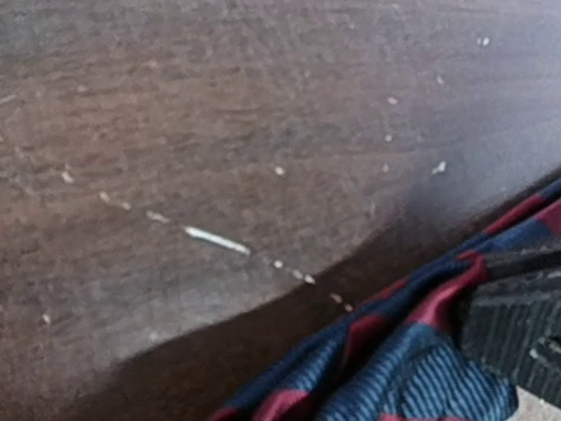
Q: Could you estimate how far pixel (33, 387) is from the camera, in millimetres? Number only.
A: 69
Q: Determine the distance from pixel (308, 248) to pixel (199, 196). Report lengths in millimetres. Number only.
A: 24
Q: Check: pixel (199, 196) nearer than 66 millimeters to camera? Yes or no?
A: No
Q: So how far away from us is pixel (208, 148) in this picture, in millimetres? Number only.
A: 89
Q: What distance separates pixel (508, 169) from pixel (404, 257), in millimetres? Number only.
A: 51
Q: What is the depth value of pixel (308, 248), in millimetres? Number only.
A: 98
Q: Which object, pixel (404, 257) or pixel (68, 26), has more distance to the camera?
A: pixel (404, 257)
